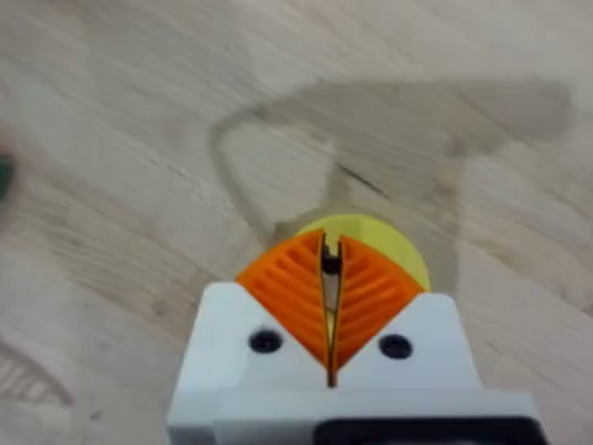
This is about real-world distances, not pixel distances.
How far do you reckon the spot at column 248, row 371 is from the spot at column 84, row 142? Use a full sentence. In the real scene, the spot at column 248, row 371 and the spot at column 84, row 142 are separated by 0.181 m, point to point.
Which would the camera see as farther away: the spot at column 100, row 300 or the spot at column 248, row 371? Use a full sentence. Of the pair the spot at column 100, row 300 and the spot at column 248, row 371, the one farther out is the spot at column 100, row 300.
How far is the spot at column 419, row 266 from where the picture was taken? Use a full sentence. Along the camera's viewing axis, the spot at column 419, row 266 is 0.247 m out.
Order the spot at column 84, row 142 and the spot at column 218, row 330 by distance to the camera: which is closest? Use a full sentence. From the camera's viewpoint, the closer of the spot at column 84, row 142 and the spot at column 218, row 330 is the spot at column 218, row 330.
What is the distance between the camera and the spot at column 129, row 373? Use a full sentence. Seen from the camera, the spot at column 129, row 373 lies at a depth of 0.283 m.
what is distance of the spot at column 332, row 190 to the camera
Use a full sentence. The picture puts the spot at column 332, row 190 at a depth of 0.255 m.
